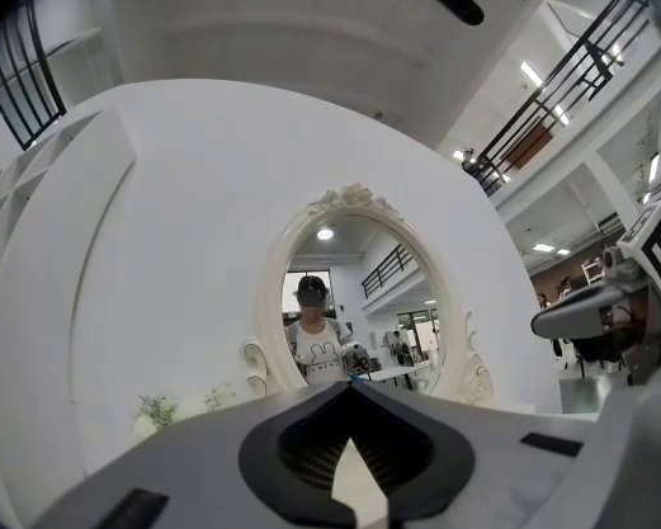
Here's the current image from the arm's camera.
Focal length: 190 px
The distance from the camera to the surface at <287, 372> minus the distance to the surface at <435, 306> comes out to -202 millimeters.
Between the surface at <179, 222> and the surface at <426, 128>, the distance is 5362 millimeters.
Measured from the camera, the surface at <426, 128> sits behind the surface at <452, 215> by 3082 millimeters.
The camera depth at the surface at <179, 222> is 461 millimeters.
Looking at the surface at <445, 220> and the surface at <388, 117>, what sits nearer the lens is the surface at <445, 220>.
